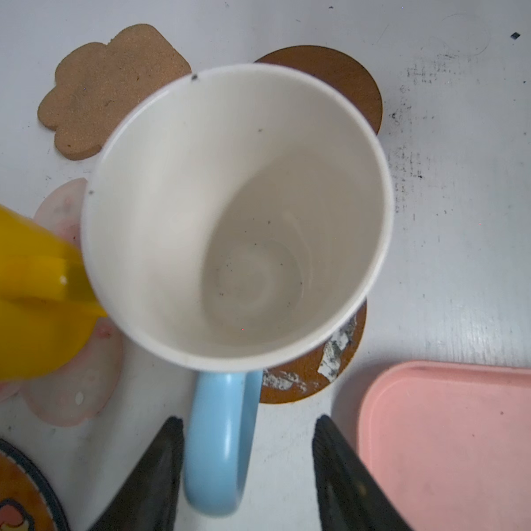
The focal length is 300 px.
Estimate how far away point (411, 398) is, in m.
0.159
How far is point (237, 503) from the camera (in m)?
0.074
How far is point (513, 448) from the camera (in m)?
0.148
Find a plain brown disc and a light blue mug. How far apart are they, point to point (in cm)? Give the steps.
Plain brown disc: pixel (325, 63), depth ≈ 21.8 cm
Light blue mug: pixel (228, 144), depth ≈ 10.4 cm
Offset across the image ≈ 11.6 cm
Depth offset = 21.8 - 10.4 = 11.4 cm
Distance = √(offset across the image² + depth offset²) = √(11.6² + 11.4²) = 16.3 cm
